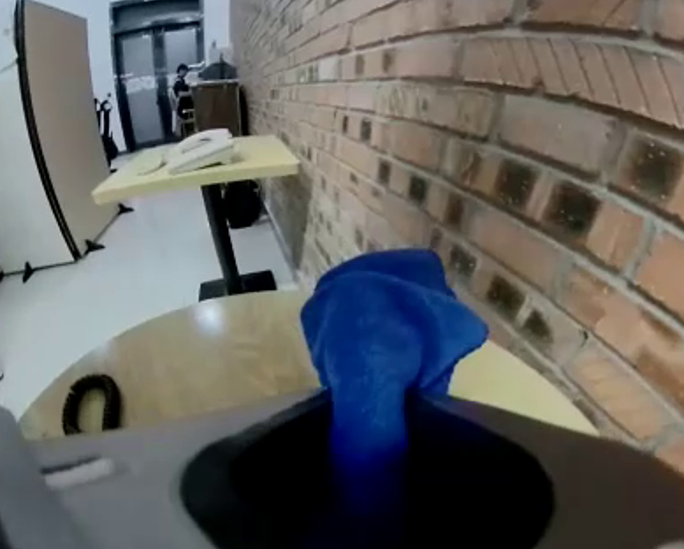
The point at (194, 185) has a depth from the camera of 67.8 centimetres.
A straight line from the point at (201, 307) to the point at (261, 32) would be 168.5 centimetres long.
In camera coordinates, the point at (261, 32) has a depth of 117.4 centimetres.
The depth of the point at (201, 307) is 31.4 centimetres.
